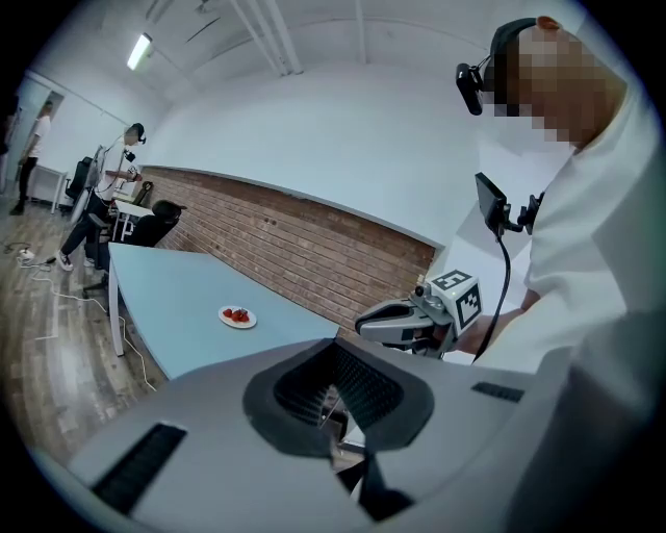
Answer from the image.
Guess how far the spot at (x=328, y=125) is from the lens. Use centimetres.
85.6 cm
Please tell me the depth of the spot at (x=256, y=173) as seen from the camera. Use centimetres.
94.0 cm
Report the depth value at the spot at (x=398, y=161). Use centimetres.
76.6 cm
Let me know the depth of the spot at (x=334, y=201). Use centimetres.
83.6 cm
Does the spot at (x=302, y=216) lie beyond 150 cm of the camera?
no
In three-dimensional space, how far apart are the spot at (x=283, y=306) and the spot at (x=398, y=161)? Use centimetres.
105.3 cm
